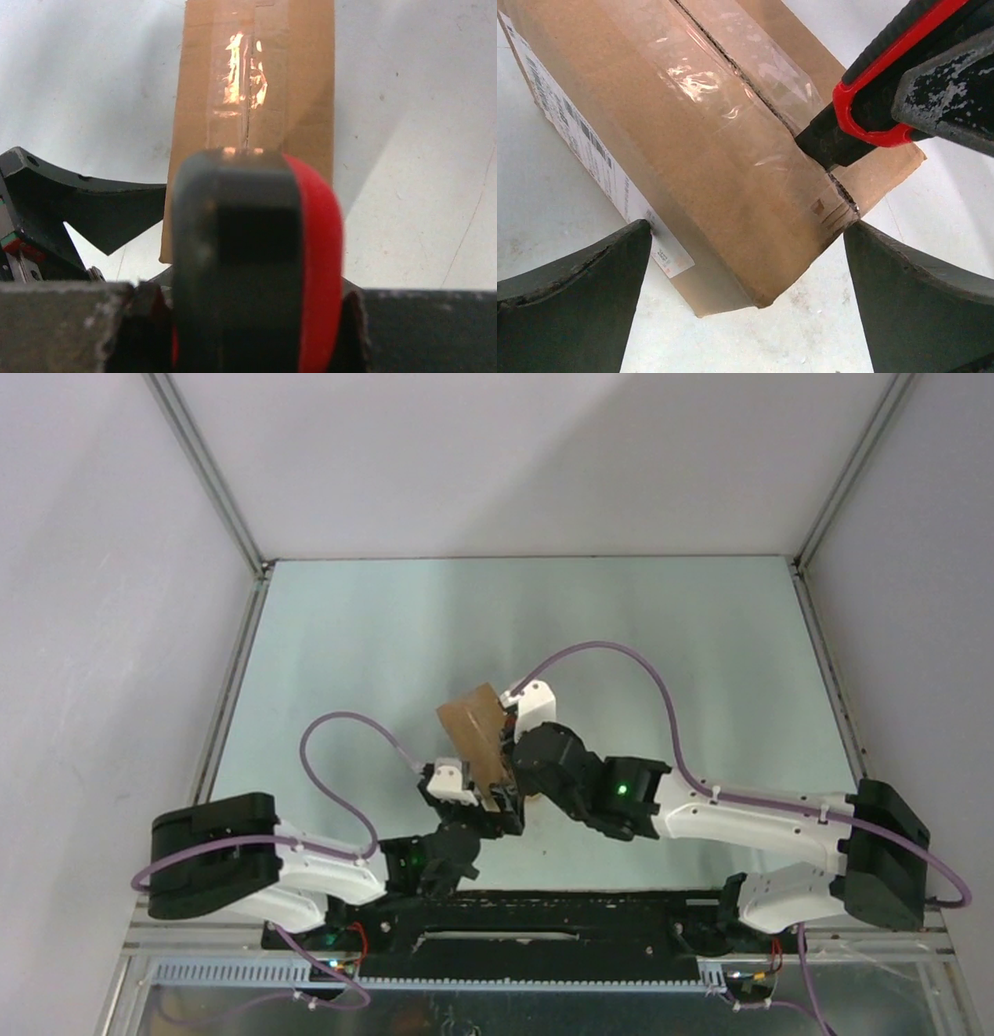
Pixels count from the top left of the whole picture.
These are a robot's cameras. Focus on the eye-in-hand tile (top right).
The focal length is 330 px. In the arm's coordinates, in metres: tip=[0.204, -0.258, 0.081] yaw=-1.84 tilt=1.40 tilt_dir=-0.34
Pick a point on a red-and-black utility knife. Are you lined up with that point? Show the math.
Red-and-black utility knife: at (879, 101)
Going straight down, the gripper lands at: (747, 226)
Gap right in the picture ≈ 0.008 m
Gap up in the picture ≈ 0.008 m
Picture right, in the arm's axes = (cos(yaw), sin(yaw)) = (cos(-1.84), sin(-1.84)) = (-0.266, -0.964)
Picture up, in the arm's axes = (-sin(yaw), cos(yaw)) = (0.964, -0.266)
Move = gap right × picture right + gap up × picture up = 0.008 × (-0.266, -0.964) + 0.008 × (0.964, -0.266) = (0.006, -0.010) m
New position = tip + move = (0.204, -0.258) + (0.006, -0.010) = (0.210, -0.268) m
Distance to move = √(0.006² + (-0.010)²) = 0.012 m
Lined up (within 0.02 m)? 0.012 < 0.02, so yes
